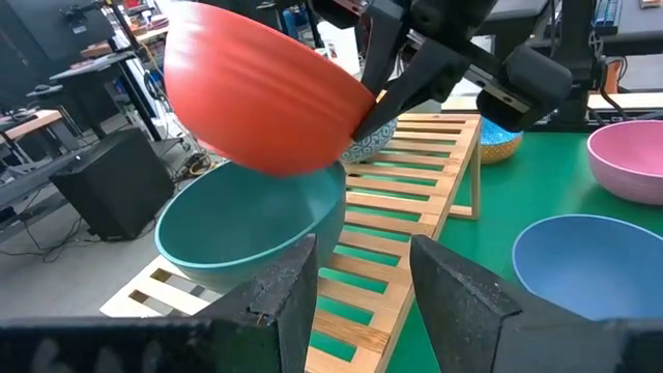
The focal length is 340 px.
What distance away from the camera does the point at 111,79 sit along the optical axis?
2751 mm

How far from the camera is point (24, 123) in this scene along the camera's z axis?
2028mm

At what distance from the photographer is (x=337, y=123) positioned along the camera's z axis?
0.206 meters

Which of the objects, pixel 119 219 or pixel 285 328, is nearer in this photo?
pixel 285 328

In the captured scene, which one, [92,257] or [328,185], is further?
[92,257]

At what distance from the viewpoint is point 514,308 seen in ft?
0.199

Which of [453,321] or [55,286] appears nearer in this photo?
[453,321]

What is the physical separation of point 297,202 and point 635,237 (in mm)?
361

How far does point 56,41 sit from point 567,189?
320.6 cm

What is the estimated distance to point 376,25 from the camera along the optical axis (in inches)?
8.47

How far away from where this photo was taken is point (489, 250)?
0.467 metres

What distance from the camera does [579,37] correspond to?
542 mm

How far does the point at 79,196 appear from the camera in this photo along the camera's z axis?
204.4 cm

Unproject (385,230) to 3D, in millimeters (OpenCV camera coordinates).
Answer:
(47, 37, 305)

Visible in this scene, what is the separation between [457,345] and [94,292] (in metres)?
2.326

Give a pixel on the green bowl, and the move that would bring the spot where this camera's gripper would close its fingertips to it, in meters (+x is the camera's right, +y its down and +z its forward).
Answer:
[254, 222], offset (-0.087, 0.012, 0.211)

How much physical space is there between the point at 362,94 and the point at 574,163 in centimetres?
54.0

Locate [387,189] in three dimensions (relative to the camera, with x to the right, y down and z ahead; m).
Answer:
(0.056, -0.001, 0.350)
